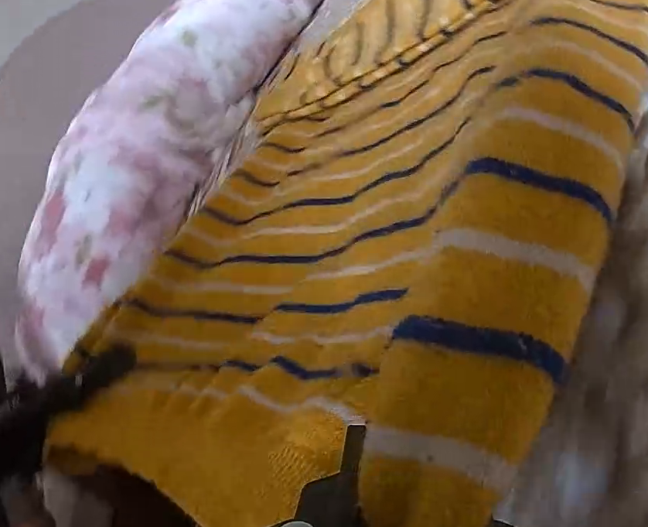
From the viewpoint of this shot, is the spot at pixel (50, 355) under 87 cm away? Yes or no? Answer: Yes.
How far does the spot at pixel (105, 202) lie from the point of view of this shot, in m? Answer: Somewhere near 0.690 m.
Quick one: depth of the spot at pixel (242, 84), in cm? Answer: The spot at pixel (242, 84) sits about 78.9 cm away.
